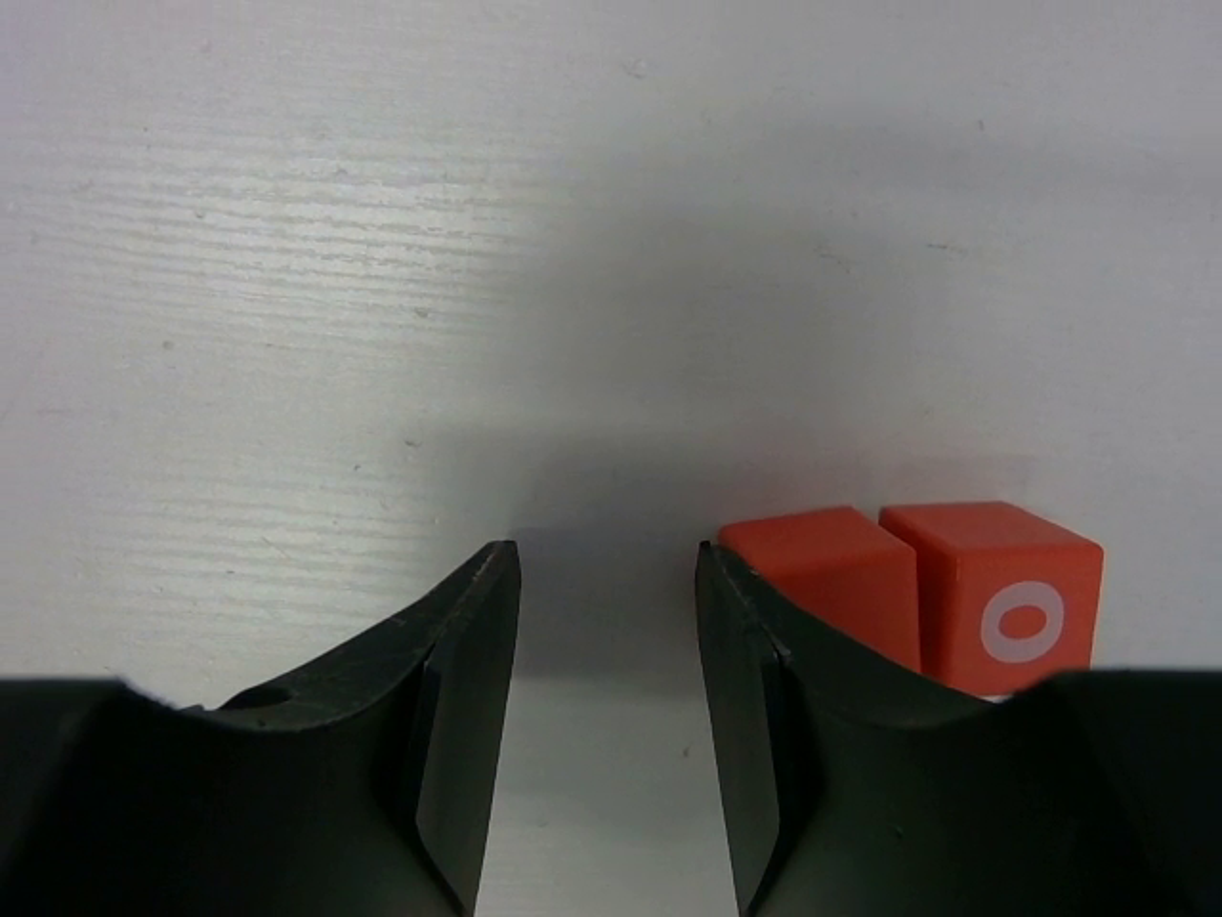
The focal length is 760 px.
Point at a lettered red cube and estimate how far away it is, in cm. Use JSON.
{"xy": [1012, 581], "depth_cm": 13.2}
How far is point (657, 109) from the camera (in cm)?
13.9
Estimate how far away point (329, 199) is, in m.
0.138
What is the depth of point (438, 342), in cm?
14.5
